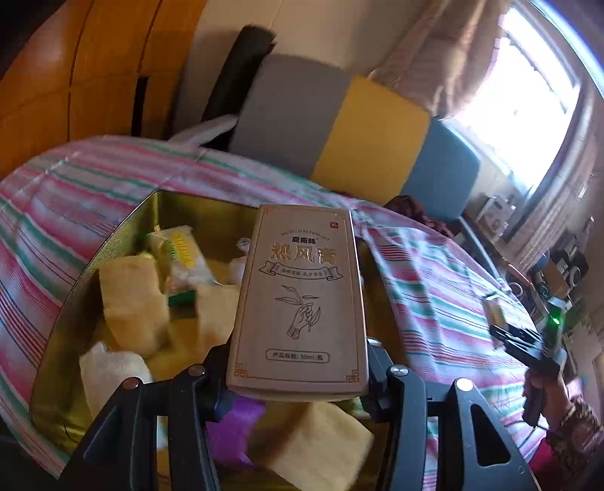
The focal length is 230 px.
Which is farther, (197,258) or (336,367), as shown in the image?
(197,258)

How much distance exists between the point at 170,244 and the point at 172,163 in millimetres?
257

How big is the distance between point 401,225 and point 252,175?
35.2 centimetres

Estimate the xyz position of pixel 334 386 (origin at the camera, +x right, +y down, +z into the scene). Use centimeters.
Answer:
(1.3, 4.1, 6.9)

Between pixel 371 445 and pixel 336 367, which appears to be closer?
pixel 336 367

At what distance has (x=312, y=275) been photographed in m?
0.095

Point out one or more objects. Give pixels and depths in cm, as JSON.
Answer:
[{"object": "open gold-lined container", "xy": [113, 241], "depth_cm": 16.4}, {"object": "green-and-yellow snack packet", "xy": [181, 260], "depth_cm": 19.9}, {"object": "tan cardboard box", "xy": [300, 298], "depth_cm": 8.9}]

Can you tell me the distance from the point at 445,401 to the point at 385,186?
0.976m

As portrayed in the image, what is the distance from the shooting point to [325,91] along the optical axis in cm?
73.1

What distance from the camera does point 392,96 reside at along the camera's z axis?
719mm

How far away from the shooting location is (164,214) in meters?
0.243

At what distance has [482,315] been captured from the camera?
0.389 meters

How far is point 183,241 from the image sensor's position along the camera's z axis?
0.717 feet

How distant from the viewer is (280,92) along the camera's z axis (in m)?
0.743

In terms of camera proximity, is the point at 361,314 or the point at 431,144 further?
the point at 431,144

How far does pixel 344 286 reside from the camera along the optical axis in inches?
3.64

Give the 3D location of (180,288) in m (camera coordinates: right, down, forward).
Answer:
(-0.104, 0.023, 0.189)

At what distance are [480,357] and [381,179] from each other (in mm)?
790
